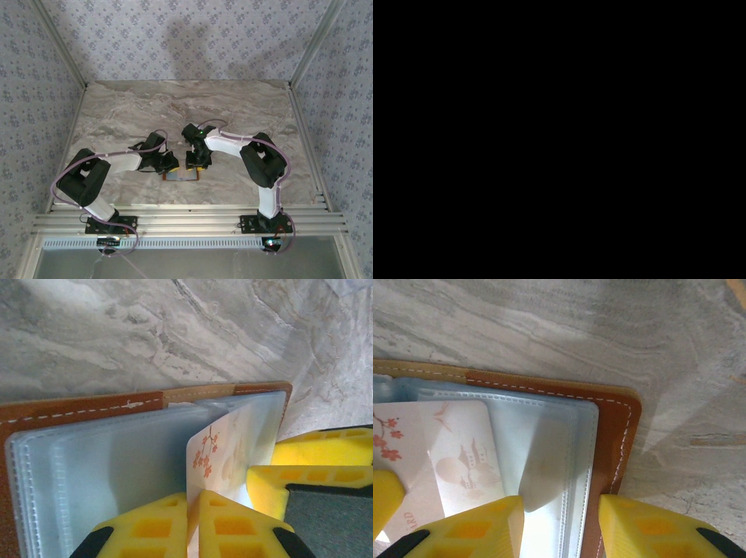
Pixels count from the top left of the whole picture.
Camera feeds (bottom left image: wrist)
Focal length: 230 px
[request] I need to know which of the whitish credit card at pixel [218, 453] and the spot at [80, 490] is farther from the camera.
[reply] Of the pair the whitish credit card at pixel [218, 453] and the spot at [80, 490], the one farther out is the whitish credit card at pixel [218, 453].
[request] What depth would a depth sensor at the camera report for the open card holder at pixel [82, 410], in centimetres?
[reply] The distance between the camera and the open card holder at pixel [82, 410] comes out to 6.3 cm.
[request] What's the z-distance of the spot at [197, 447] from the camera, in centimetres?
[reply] Looking through the camera, the spot at [197, 447] is about 8.3 cm away.
